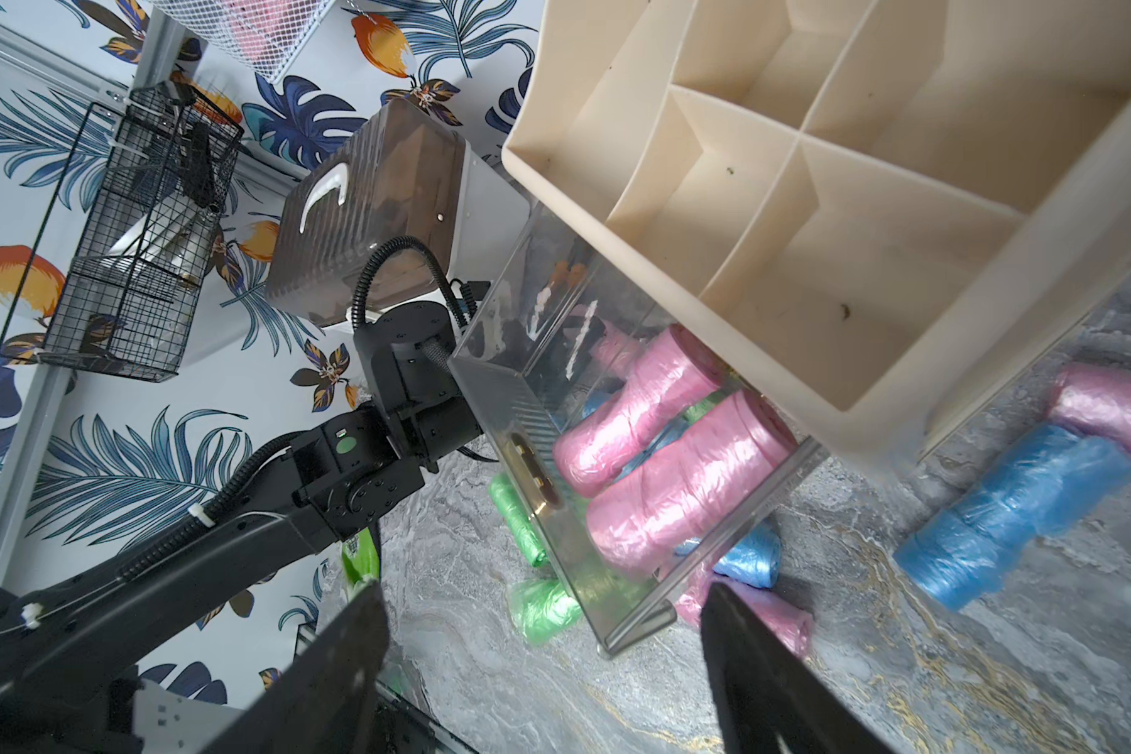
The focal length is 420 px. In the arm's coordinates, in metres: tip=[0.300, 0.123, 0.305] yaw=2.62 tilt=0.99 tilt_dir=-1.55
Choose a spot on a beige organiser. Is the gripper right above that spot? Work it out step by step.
Beige organiser: pixel (874, 184)
Going straight down, the gripper lands at: (683, 580)
Gap right in the image: about 0.077 m
Gap up in the image: about 0.094 m
Image right, in the arm's axes = (cos(yaw), sin(yaw)) = (cos(2.62), sin(2.62)) = (-0.867, 0.498)
Image up, in the arm's axes = (-sin(yaw), cos(yaw)) = (-0.498, -0.867)
Move = gap right * image right + gap up * image up = 0.077 * (-0.867, 0.498) + 0.094 * (-0.498, -0.867) = (-0.114, -0.043) m
Goal = tip + move = (0.300, 0.123) + (-0.114, -0.043) = (0.186, 0.080) m
Length of the move = sqrt((-0.114)^2 + (-0.043)^2) = 0.122 m
Lined up (within 0.02 m)? 0.122 >= 0.02, so no
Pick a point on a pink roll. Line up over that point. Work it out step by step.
Pink roll: pixel (664, 506)
Going straight down, the gripper lands at: (683, 580)
Gap right in the image: about -0.015 m
Gap up in the image: about 0.025 m
Image right, in the arm's axes = (cos(yaw), sin(yaw)) = (cos(2.62), sin(2.62)) = (-0.867, 0.498)
Image up, in the arm's axes = (-sin(yaw), cos(yaw)) = (-0.498, -0.867)
Move = gap right * image right + gap up * image up = -0.015 * (-0.867, 0.498) + 0.025 * (-0.498, -0.867) = (0.001, -0.029) m
Goal = tip + move = (0.300, 0.123) + (0.001, -0.029) = (0.301, 0.094) m
Length of the move = sqrt(0.001^2 + (-0.029)^2) = 0.029 m
Lined up already (within 0.02 m)? 0.029 >= 0.02, so no
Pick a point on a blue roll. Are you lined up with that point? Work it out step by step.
Blue roll: pixel (970, 569)
Going straight down, the gripper lands at: (683, 580)
Gap right in the image: about 0.092 m
Gap up in the image: about -0.002 m
Image right, in the arm's axes = (cos(yaw), sin(yaw)) = (cos(2.62), sin(2.62)) = (-0.867, 0.498)
Image up, in the arm's axes = (-sin(yaw), cos(yaw)) = (-0.498, -0.867)
Move = gap right * image right + gap up * image up = 0.092 * (-0.867, 0.498) + (-0.002) * (-0.498, -0.867) = (-0.079, 0.048) m
Goal = tip + move = (0.300, 0.123) + (-0.079, 0.048) = (0.221, 0.171) m
Length of the move = sqrt((-0.079)^2 + 0.048^2) = 0.092 m
Lined up (within 0.02 m)? 0.092 >= 0.02, so no
